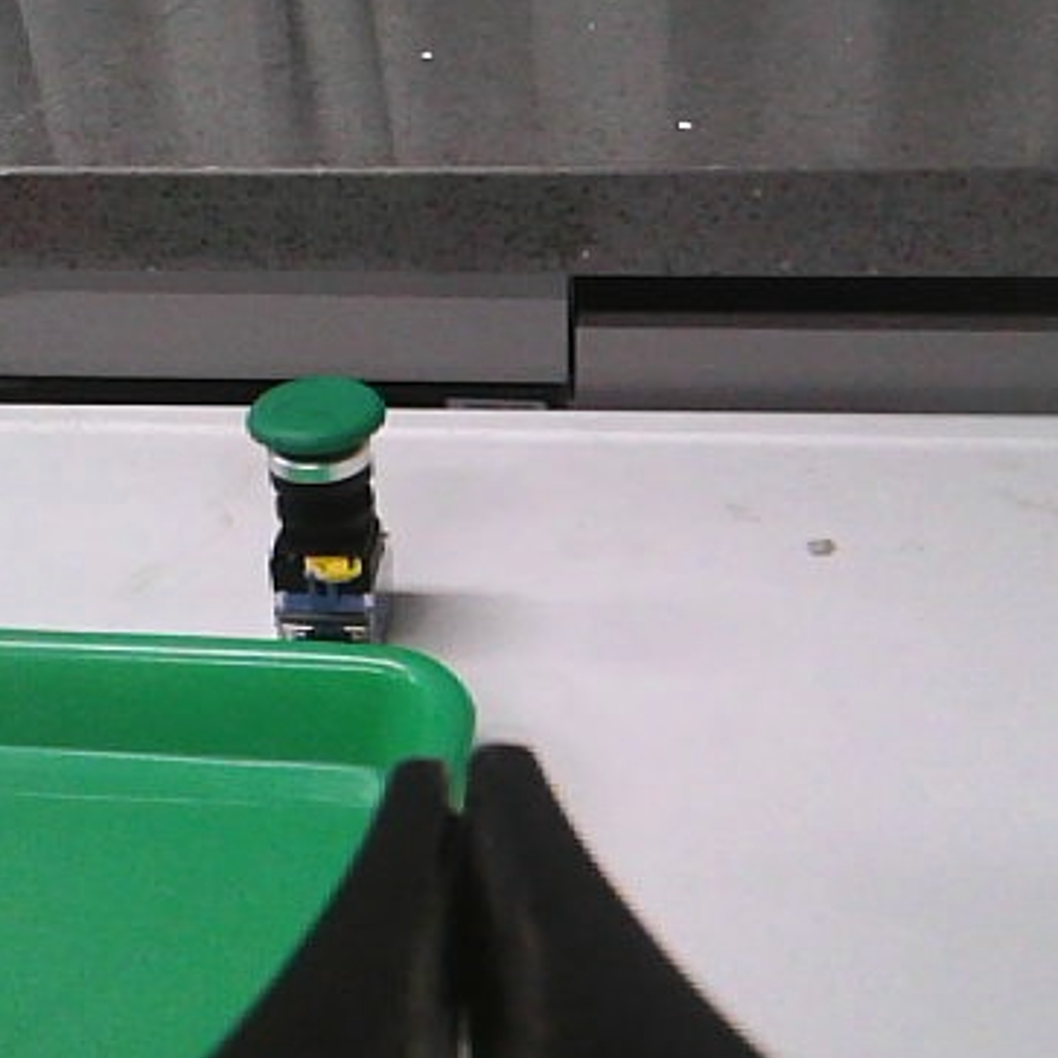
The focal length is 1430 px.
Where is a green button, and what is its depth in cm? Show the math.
Location: (313, 418)
Edges: (249, 418), (383, 418)
Apparent span = 383 - 249 = 134 px
Real span ≈ 3.7 cm
Depth = focal length * real span / apparent span = 1430 * 3.7 / 134 = 39.5 cm
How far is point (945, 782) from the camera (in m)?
0.37
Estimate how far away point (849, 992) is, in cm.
31.3
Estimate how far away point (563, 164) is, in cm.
50.5
